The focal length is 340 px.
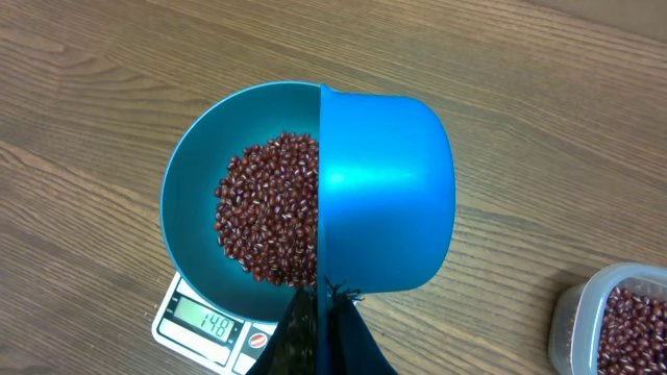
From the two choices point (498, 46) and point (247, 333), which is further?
point (498, 46)

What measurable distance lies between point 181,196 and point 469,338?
0.271 metres

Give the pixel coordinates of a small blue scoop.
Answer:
(386, 188)

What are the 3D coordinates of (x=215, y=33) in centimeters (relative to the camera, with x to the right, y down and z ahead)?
(-13.2, -17.4, 38.6)

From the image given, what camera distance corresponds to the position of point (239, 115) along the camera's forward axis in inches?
10.38

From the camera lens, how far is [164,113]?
35.9 cm

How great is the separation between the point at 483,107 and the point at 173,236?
12.63 inches

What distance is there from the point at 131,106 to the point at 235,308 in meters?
0.267

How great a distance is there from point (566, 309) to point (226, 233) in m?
0.288

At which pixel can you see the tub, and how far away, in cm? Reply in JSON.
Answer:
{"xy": [615, 323], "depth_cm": 27.1}

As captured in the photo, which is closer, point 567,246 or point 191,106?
point 567,246

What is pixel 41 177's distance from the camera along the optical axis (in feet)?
1.117

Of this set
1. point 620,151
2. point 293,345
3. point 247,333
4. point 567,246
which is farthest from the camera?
point 620,151

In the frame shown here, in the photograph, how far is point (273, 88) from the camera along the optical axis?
252 mm

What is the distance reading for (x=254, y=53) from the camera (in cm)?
37.8

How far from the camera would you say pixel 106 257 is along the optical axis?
0.319 metres

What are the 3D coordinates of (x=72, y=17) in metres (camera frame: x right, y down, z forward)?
(-0.302, -0.197, 0.392)

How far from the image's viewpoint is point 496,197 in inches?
13.10

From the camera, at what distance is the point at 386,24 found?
38.7 centimetres
